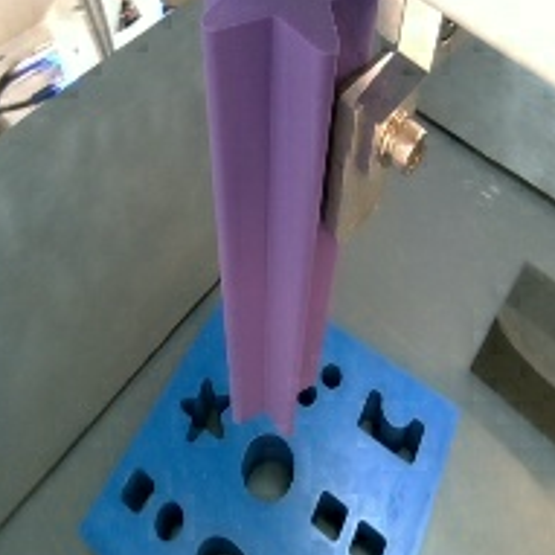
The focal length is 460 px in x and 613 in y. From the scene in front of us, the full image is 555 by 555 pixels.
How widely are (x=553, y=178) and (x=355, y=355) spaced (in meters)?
0.335

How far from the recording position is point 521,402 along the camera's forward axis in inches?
17.10

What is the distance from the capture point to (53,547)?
39.3 cm

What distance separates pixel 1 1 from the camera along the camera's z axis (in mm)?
709

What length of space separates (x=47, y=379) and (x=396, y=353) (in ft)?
1.110

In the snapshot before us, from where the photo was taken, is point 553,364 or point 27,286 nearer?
point 27,286

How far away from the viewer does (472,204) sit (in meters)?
0.566

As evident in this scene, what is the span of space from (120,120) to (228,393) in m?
0.228

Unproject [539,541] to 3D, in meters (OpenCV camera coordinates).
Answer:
(0.225, 0.170, 0.390)

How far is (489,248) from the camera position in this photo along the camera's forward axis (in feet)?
1.753

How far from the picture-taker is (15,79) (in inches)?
24.85

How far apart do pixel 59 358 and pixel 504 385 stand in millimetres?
422

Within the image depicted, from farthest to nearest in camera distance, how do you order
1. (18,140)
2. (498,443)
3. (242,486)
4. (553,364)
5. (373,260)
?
(373,260)
(553,364)
(498,443)
(18,140)
(242,486)

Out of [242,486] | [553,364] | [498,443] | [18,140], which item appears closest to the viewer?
[242,486]

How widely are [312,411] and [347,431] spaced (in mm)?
32

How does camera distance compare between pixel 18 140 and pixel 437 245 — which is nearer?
pixel 18 140

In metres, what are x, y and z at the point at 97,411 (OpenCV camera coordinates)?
(-0.174, 0.097, 0.441)

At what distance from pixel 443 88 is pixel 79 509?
1.897ft

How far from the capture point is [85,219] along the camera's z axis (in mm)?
431

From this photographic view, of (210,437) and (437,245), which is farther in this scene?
(437,245)

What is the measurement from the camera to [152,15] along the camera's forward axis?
591mm

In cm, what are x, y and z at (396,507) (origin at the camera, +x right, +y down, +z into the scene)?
(9.3, 13.4, 35.6)

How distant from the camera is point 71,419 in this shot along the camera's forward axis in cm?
42.7
